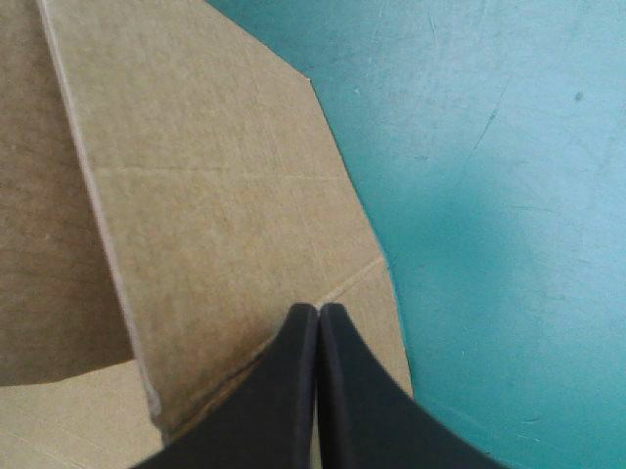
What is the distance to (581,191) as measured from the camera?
0.225 meters

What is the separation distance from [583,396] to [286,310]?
0.176 metres

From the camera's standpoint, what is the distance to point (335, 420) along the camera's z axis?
0.240 ft

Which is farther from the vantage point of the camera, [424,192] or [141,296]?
[424,192]

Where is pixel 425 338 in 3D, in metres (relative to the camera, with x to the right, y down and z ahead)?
(0.059, 0.066, 0.252)

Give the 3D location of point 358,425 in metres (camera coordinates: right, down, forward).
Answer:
(0.007, 0.031, 0.070)

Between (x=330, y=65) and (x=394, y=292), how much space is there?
4.86 inches

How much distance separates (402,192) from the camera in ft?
0.816

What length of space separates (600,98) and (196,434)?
0.226 metres

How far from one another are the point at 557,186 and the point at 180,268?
0.189m

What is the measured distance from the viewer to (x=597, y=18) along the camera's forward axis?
0.216 m

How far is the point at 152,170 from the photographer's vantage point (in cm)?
11.2

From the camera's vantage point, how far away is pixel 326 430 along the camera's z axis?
0.303ft

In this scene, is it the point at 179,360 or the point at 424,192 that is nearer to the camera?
the point at 179,360

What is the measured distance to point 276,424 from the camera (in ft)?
0.229

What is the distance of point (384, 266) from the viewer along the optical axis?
9.85 inches
